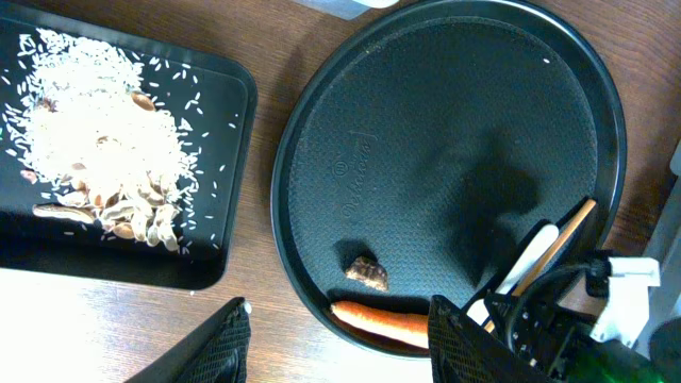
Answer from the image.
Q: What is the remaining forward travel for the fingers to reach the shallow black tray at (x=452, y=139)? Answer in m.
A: The shallow black tray at (x=452, y=139) is 0.25m ahead.
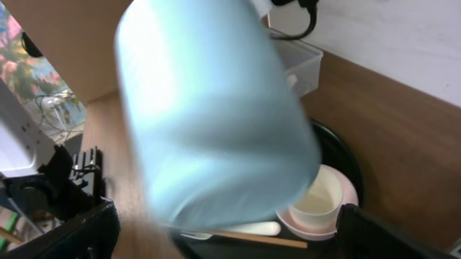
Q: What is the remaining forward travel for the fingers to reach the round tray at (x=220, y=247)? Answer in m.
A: The round tray at (x=220, y=247) is 0.18m ahead.
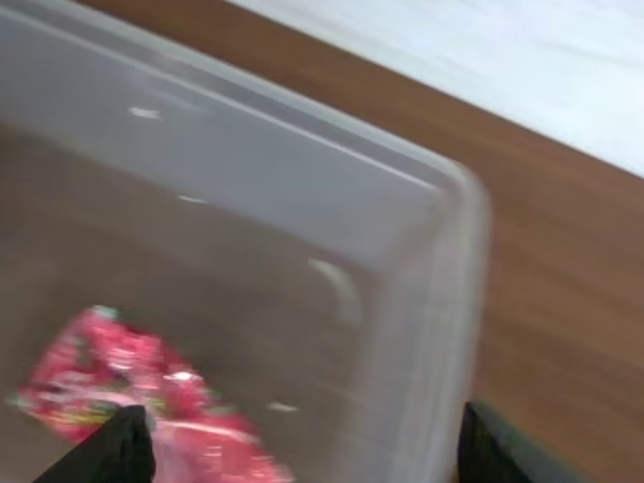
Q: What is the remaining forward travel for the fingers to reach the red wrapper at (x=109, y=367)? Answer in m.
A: The red wrapper at (x=109, y=367) is 0.15m ahead.
